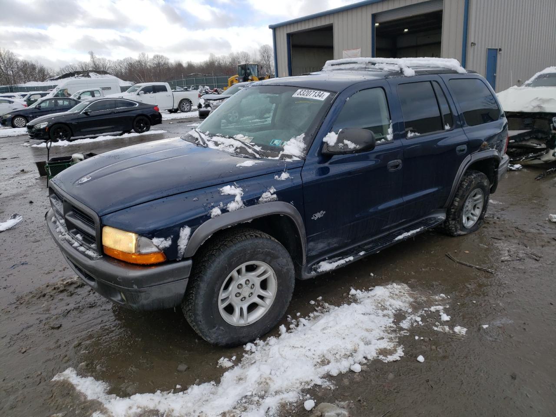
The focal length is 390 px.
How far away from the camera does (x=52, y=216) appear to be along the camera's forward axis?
3.30 m

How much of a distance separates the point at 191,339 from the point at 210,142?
5.36 ft

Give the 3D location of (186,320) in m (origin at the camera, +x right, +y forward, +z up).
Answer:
(-0.75, 3.20, -0.91)

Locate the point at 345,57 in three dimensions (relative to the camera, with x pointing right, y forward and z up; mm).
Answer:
(2998, 17484, 6719)

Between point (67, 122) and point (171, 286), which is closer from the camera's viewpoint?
point (171, 286)

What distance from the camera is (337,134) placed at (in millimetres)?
2984

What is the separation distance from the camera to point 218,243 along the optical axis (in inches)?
102

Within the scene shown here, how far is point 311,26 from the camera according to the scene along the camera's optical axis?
1881cm

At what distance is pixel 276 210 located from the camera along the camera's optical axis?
2691 mm

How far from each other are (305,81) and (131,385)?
2.76 metres

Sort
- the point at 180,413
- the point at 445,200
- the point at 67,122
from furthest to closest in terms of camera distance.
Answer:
1. the point at 67,122
2. the point at 445,200
3. the point at 180,413

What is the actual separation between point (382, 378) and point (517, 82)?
18.5 meters

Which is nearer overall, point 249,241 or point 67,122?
point 249,241

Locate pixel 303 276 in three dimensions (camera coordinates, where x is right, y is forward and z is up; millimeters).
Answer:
(197, 3051, -526)

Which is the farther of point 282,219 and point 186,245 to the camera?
point 282,219

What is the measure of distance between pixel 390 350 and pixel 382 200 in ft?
4.15

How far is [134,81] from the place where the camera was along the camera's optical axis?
75.2 meters

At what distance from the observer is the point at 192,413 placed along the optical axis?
226 cm

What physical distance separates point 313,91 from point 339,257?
1.41 m

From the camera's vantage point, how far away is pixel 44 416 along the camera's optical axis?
228cm

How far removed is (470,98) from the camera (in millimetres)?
4254

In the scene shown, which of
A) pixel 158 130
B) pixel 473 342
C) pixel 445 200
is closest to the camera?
pixel 473 342

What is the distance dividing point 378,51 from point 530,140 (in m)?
19.5
